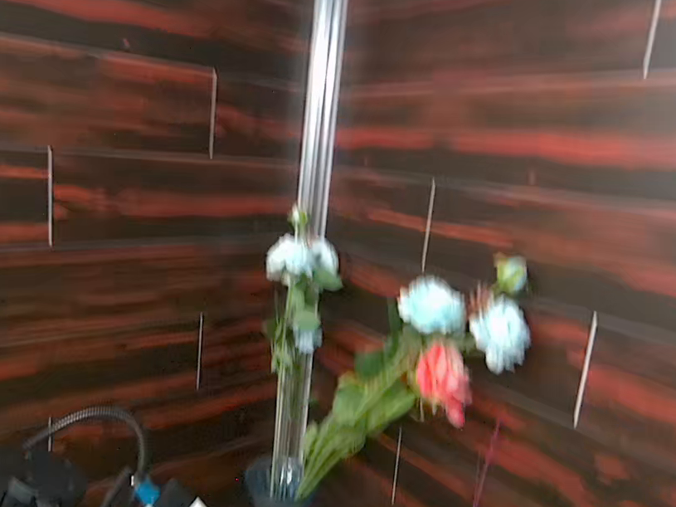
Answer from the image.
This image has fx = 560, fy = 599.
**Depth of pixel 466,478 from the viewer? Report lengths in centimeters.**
74.8 centimeters

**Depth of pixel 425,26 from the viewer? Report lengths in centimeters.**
76.8 centimeters

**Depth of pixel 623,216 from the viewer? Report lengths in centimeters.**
60.4 centimeters

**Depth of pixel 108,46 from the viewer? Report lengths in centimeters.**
68.2 centimeters

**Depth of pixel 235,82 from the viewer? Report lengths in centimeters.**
82.3 centimeters

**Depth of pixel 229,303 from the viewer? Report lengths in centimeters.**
88.2 centimeters

